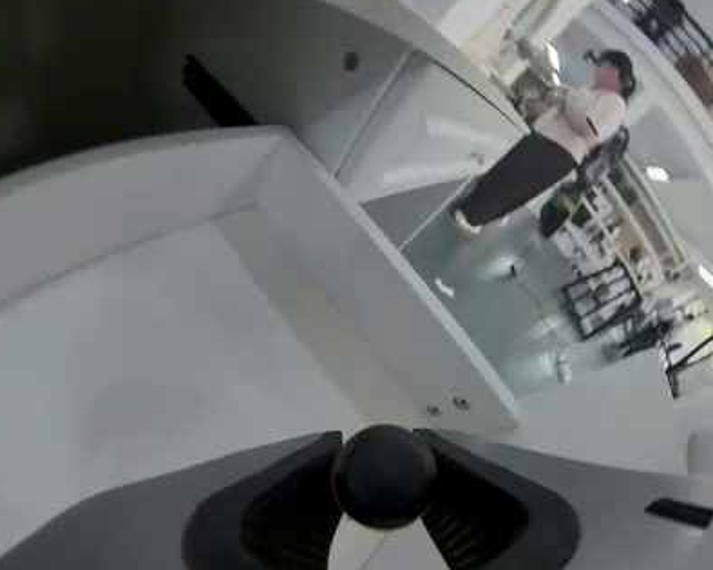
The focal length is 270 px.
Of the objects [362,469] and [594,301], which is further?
[594,301]

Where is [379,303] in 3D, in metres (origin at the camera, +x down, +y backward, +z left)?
(0.013, -0.199, -0.016)

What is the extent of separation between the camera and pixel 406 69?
5.73 inches

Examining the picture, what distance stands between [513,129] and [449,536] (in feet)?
1.980

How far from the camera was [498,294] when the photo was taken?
6.482ft

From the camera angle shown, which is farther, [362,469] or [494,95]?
[494,95]

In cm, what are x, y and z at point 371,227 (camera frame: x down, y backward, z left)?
(-4.0, -18.8, -1.0)

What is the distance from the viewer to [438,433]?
0.291ft

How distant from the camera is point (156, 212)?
16.5 cm

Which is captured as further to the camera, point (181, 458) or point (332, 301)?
point (332, 301)

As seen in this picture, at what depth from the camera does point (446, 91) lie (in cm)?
18.4

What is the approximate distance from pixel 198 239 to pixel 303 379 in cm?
13.4

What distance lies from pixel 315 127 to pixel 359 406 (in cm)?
21.8

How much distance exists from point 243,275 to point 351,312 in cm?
8.9

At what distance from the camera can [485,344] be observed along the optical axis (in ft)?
5.342

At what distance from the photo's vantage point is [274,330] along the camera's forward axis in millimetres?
194

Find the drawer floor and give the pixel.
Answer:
(113,359)

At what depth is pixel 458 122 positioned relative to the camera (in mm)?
255
